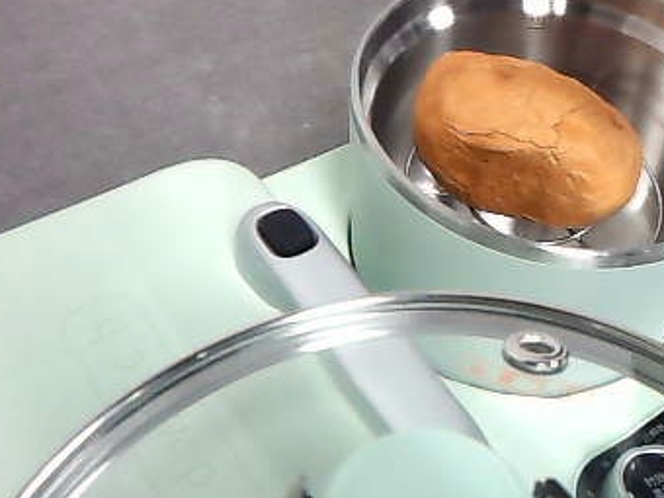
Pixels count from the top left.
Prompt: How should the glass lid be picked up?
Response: Gently, by its central knob.

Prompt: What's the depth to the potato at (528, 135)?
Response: 12.8 inches

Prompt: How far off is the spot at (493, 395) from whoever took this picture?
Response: 13.4 inches

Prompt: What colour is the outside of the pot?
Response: Pale mint green.

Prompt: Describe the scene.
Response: A pale green cooking appliance sits on a grey surface, with a metal-lined pot holding a lumpy, potato-like item. In front is a clear lid with a metal rim, and a pale handle with a dark inset shows partly through it. Part of a dark control dial is visible at the lower right.

